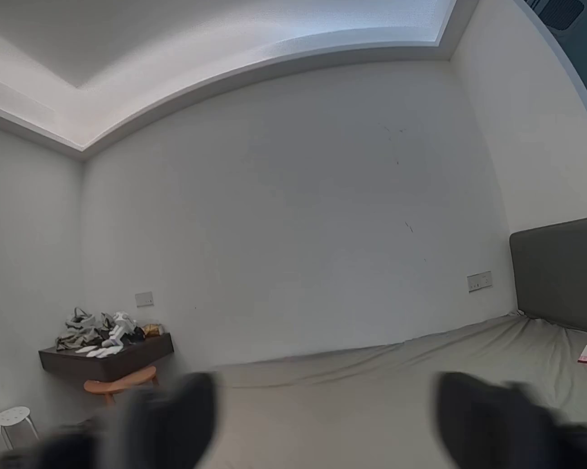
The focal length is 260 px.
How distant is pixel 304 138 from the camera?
1.54 meters

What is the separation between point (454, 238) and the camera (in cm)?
128.9

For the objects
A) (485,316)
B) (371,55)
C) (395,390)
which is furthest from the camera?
(371,55)

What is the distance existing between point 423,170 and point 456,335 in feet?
3.22

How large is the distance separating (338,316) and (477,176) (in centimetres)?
121.7

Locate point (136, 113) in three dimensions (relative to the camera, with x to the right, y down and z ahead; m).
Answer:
(-1.267, -0.976, 1.689)

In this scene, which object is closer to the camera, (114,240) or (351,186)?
(351,186)

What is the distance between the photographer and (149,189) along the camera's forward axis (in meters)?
1.73

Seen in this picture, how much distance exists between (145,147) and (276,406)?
2.00 meters

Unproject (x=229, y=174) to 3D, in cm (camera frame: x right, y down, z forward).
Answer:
(-41.3, -38.8, 160.2)

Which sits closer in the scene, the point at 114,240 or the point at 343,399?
the point at 343,399

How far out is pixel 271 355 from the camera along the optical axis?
1.41 metres

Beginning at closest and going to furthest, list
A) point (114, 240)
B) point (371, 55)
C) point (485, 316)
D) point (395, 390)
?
1. point (395, 390)
2. point (485, 316)
3. point (371, 55)
4. point (114, 240)

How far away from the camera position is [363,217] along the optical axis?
1409 millimetres

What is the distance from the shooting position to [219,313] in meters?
1.50

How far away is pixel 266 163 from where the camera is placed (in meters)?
1.56

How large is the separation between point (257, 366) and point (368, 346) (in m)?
0.66

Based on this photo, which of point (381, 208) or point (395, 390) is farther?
point (381, 208)

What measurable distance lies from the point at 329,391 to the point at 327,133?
4.608ft

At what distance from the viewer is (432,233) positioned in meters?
1.32

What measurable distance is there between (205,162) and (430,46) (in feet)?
5.75

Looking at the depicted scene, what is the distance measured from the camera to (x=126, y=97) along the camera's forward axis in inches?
69.84

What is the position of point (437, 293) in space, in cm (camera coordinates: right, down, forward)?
(81.3, 32.4, 127.1)
